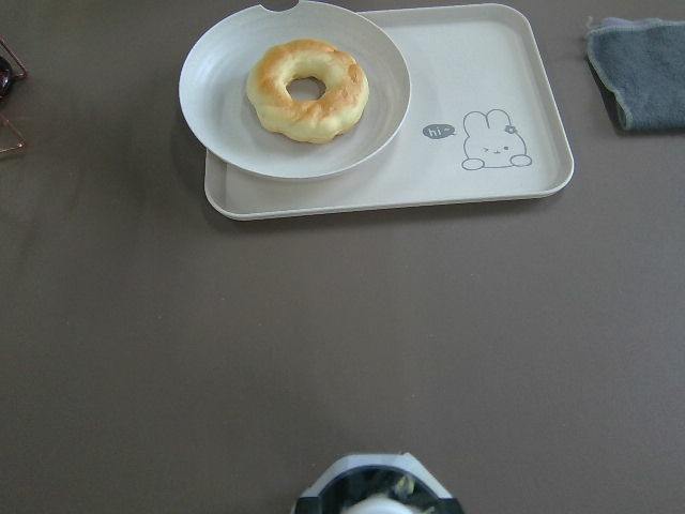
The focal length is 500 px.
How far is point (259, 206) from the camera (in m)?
0.412
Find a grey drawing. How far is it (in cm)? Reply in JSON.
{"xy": [493, 145], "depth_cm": 43.3}
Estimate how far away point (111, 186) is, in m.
0.429
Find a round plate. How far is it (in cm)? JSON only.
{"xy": [217, 109], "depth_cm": 44.1}
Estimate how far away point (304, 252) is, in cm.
39.7
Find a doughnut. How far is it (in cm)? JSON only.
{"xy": [317, 120], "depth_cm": 41.0}
